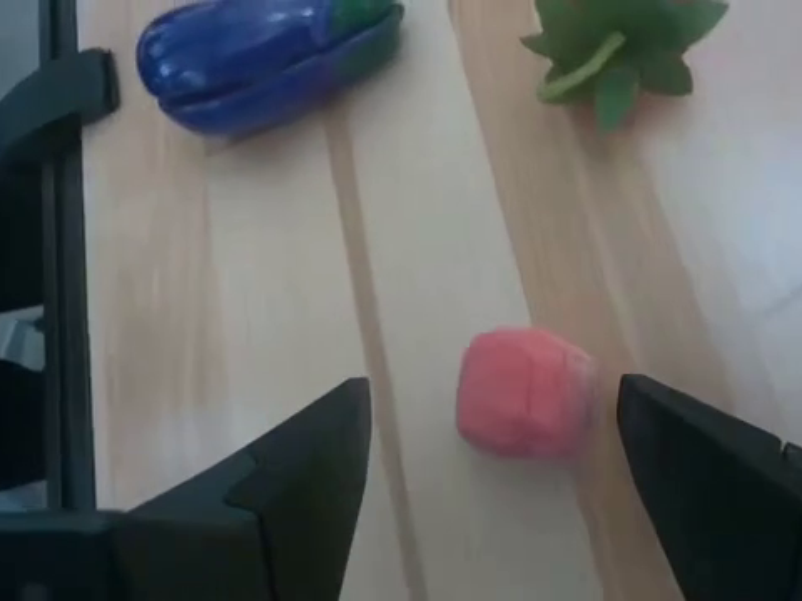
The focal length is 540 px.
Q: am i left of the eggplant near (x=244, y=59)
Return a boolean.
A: false
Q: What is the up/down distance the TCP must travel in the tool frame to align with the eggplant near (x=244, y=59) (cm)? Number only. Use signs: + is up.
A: +7
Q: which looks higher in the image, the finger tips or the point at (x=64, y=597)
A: the finger tips
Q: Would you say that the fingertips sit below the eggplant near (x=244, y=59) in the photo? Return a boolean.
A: true
